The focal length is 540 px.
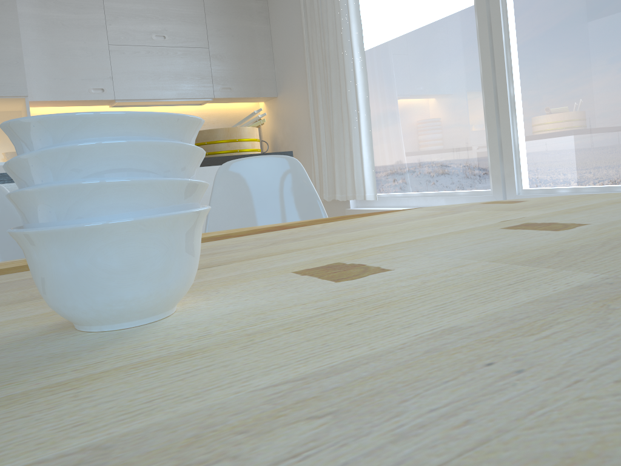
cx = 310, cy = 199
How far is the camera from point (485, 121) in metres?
2.96

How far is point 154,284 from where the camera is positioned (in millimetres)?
386

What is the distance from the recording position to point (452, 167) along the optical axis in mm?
3223

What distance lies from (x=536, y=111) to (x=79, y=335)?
2.70 meters

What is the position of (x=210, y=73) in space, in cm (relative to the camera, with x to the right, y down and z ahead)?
(-84, -105, 448)

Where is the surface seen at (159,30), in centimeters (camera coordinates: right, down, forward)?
(-120, -134, 427)

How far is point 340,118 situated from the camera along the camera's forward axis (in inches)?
151

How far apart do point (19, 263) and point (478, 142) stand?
2.60 metres

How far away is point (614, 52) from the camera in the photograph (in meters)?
2.34

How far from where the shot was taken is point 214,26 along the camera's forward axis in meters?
4.51

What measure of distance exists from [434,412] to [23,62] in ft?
13.3

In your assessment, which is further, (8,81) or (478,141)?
(8,81)

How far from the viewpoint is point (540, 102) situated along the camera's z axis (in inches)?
105

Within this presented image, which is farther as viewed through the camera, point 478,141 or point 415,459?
point 478,141

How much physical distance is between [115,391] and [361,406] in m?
0.13

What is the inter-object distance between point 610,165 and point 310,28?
2465 millimetres

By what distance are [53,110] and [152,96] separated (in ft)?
2.58

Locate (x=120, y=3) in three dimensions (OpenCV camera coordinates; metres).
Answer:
(-1.46, -1.50, 4.12)

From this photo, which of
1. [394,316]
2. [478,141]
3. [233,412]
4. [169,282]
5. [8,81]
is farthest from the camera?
[8,81]

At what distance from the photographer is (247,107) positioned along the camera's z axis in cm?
508

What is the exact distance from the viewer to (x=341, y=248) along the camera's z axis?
70 centimetres

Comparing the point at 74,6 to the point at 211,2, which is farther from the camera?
the point at 211,2

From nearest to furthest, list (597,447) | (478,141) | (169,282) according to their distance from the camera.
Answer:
(597,447) < (169,282) < (478,141)
